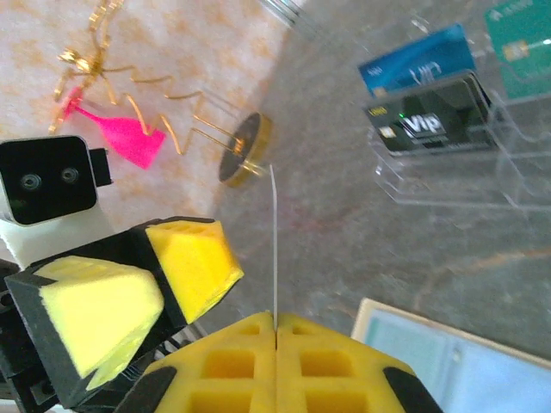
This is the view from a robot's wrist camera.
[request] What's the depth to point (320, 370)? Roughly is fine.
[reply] The camera is 3 in from point (320, 370).
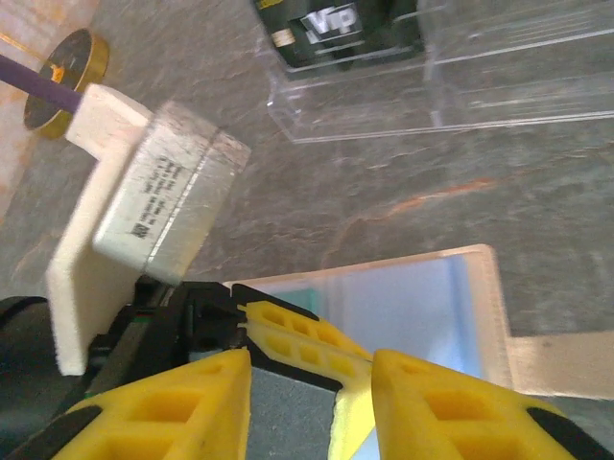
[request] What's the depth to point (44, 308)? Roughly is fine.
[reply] The camera is 5 in from point (44, 308).
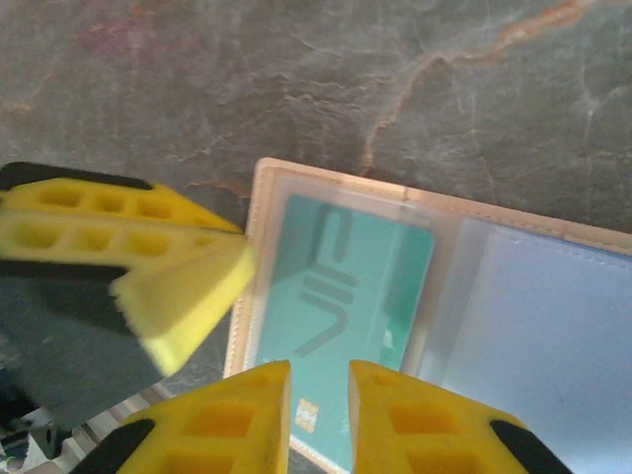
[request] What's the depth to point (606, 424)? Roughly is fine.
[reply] The camera is 4 in from point (606, 424).
